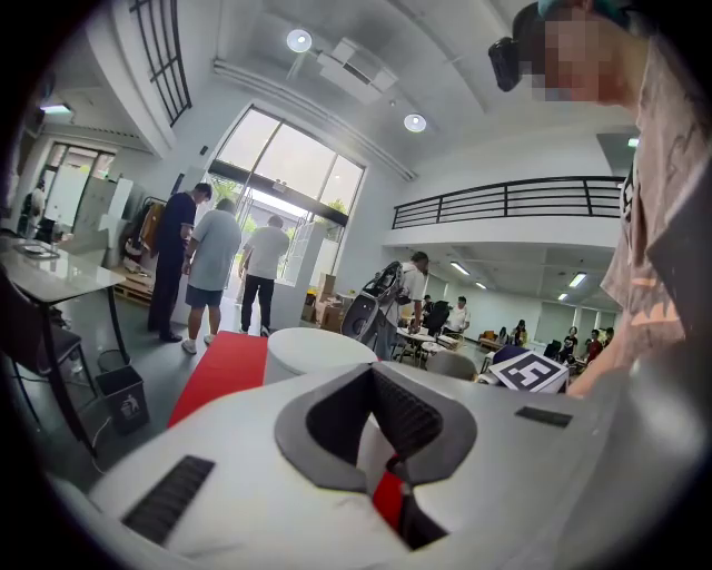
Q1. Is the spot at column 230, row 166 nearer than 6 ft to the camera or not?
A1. no

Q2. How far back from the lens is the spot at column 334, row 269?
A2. 12.0 ft

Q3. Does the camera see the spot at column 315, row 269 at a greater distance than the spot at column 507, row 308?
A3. no

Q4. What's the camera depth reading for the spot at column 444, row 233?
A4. 9.8 ft

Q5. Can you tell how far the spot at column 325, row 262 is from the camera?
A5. 11.9 ft

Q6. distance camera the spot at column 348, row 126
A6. 9.2 ft

